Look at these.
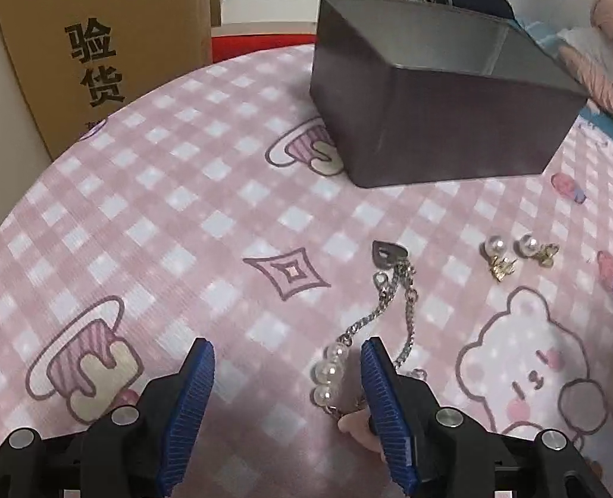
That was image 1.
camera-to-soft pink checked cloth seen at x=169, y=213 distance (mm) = 160
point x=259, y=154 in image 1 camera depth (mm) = 186
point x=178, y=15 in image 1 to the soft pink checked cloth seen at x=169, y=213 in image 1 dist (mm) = 656
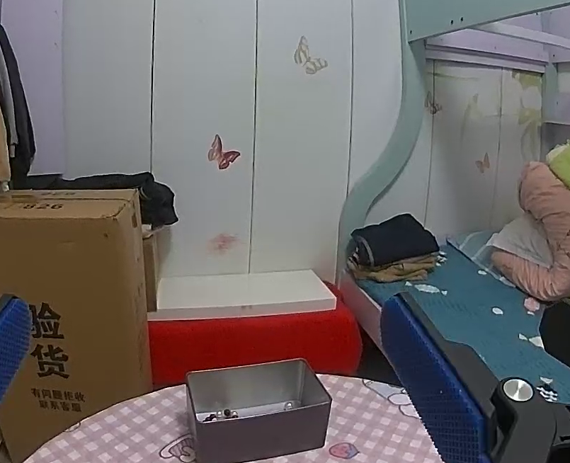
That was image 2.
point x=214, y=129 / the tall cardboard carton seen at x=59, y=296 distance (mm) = 943
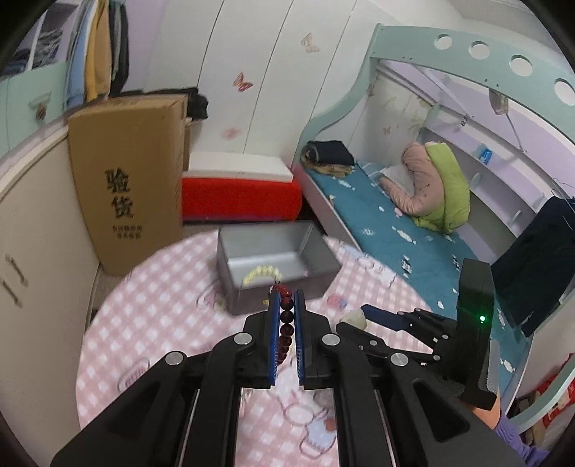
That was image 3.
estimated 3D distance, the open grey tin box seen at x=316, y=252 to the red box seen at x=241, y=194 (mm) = 1045
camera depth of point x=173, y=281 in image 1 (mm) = 141
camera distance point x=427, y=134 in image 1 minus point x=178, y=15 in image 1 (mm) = -440
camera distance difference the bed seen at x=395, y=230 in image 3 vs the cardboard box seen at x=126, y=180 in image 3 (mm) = 534
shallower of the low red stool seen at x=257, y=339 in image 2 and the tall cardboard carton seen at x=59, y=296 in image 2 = tall cardboard carton
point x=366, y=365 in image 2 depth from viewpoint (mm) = 1814
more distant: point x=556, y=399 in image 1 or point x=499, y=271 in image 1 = point x=499, y=271 in image 1
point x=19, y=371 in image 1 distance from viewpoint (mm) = 109
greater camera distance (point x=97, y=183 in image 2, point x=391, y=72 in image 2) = point x=391, y=72 in image 2
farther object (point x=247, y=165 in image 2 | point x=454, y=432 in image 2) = point x=247, y=165 in image 2
